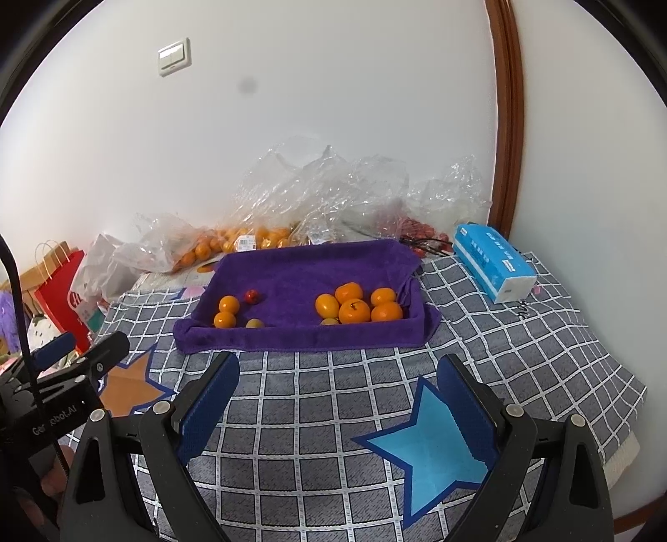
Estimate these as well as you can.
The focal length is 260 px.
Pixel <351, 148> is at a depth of 0.520 m.
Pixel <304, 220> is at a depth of 0.504 m.
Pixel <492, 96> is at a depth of 0.431 m.
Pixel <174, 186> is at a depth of 0.522 m.
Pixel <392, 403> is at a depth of 0.255 m.
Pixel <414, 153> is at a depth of 0.530 m.
